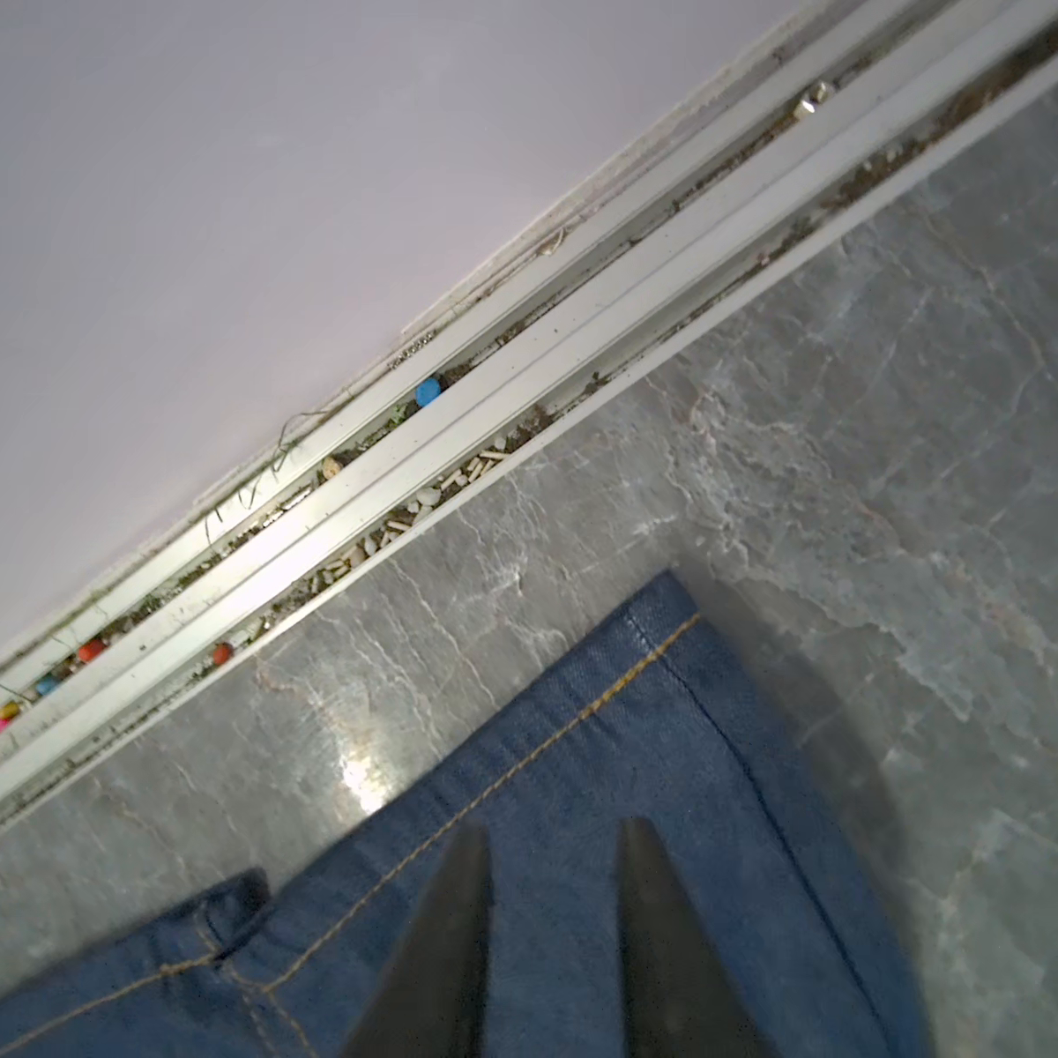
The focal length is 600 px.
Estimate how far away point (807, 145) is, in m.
0.189
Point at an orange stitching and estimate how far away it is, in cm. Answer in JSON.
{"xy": [686, 626], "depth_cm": 15.4}
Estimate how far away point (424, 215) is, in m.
0.176
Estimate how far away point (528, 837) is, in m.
0.160
